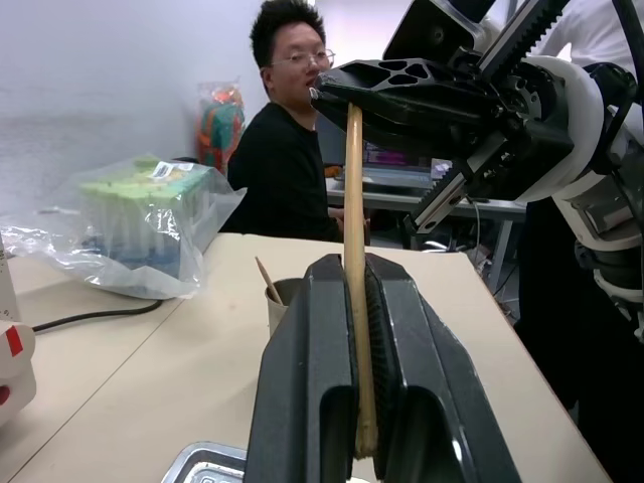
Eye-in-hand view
Depth of the surface at <129, 403> from the viewer?
1. 58.0 centimetres
2. 33.5 centimetres
3. 11.2 centimetres
4. 19.3 centimetres
Answer: 2
What distance is the surface at <38, 187> from the camera at?
1. 111.9 centimetres
2. 66.2 centimetres
3. 39.2 centimetres
4. 189.2 centimetres
Answer: 2
distance from camera to the surface at <47, 148>?
1. 326.2 centimetres
2. 67.4 centimetres
3. 717.6 centimetres
4. 148.3 centimetres
Answer: 2
Which is closer to the camera if you compare the surface at <599, 466> and the surface at <426, 349>?
1. the surface at <599, 466>
2. the surface at <426, 349>
Answer: 2
Give me the range from the camera to the surface at <346, 451>.
1. 6.3 centimetres
2. 18.2 centimetres
3. 31.0 centimetres
4. 10.7 centimetres
Answer: 1
distance from the surface at <346, 451> to the surface at <426, 349>?
Answer: 2.1 centimetres
What's the range from the camera to the surface at <392, 316>?
1. 3.5 centimetres
2. 6.9 centimetres
Answer: 2
How far do you reckon the surface at <38, 187> is from the surface at <47, 148>?
1. 12.4 centimetres
2. 7.0 centimetres
3. 4.0 centimetres
Answer: 2
